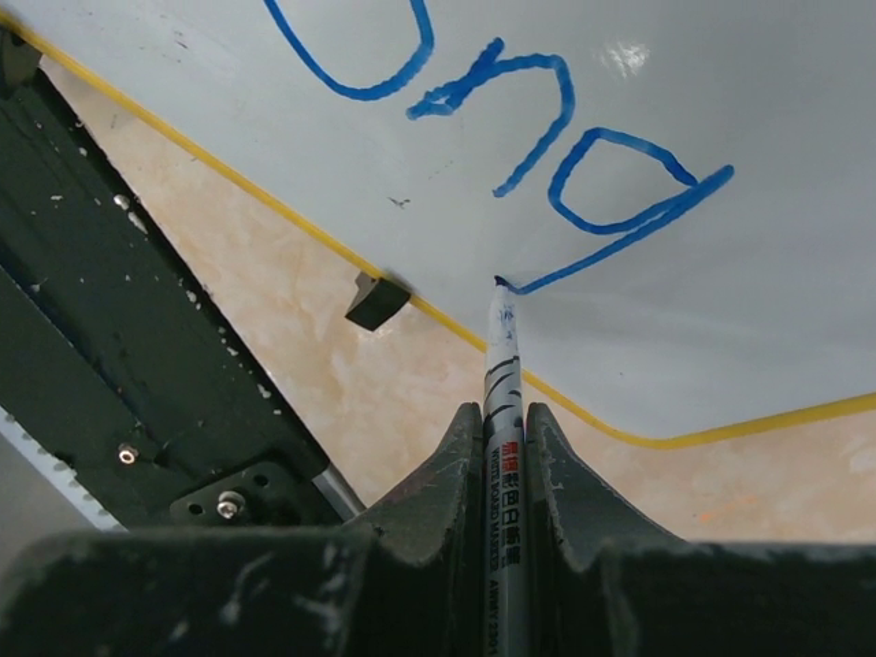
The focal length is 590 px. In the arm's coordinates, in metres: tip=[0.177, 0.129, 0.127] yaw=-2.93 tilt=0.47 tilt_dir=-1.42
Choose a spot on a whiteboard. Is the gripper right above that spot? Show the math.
Whiteboard: pixel (775, 185)
Going straight down, the gripper lands at: (509, 321)
Error right in the image ≈ 0.054 m
Error up in the image ≈ 0.058 m
Image right, in the arm's axes = (cos(yaw), sin(yaw)) = (cos(-2.93), sin(-2.93)) = (-0.978, -0.210)
Image up, in the arm's axes = (-sin(yaw), cos(yaw)) = (0.210, -0.978)
Move = error right × image right + error up × image up = 0.054 × (-0.978, -0.210) + 0.058 × (0.210, -0.978) = (-0.041, -0.068) m
Goal = tip + move = (0.177, 0.129) + (-0.041, -0.068) = (0.136, 0.061) m
Length of the move = √((-0.041)² + (-0.068)²) = 0.079 m
Lined up (within 0.02 m)? 0.079 ≥ 0.02, so no
